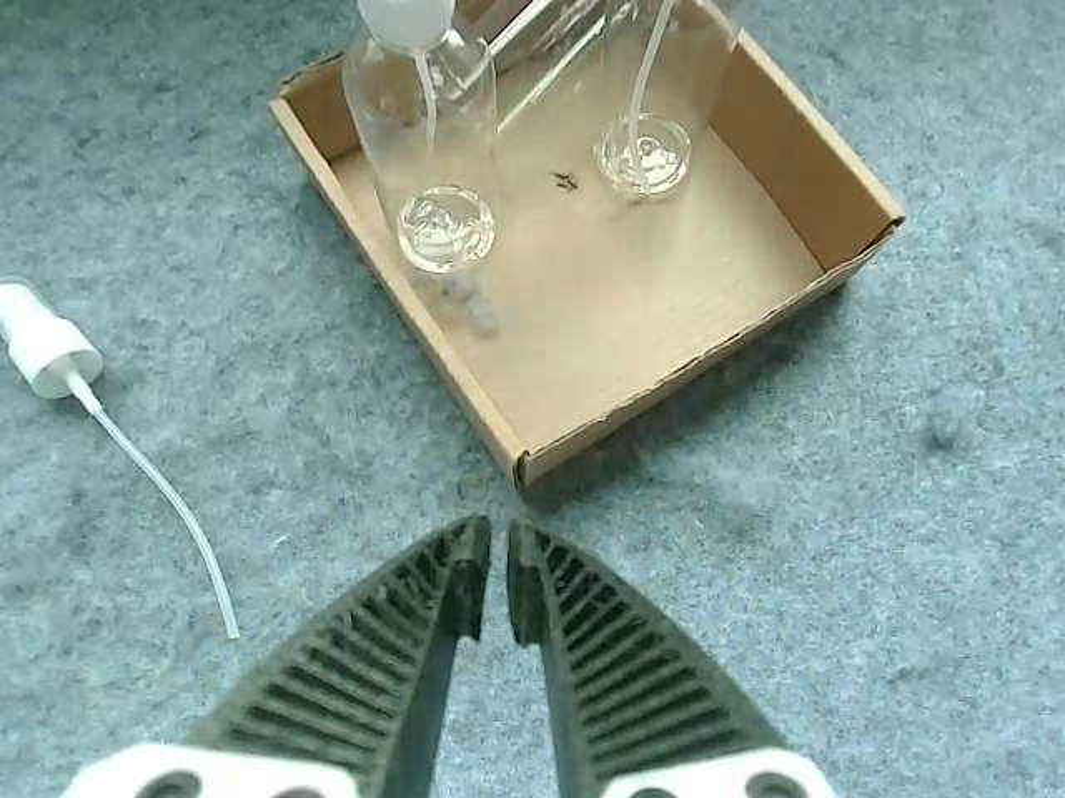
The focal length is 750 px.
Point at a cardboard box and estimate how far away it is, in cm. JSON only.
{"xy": [619, 298], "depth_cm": 27.4}
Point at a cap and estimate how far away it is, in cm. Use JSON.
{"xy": [401, 24], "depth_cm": 16.8}
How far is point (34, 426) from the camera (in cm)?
25.7
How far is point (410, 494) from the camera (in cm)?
25.3
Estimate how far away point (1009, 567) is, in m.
0.251
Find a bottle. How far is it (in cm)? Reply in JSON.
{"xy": [416, 70], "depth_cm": 18.3}
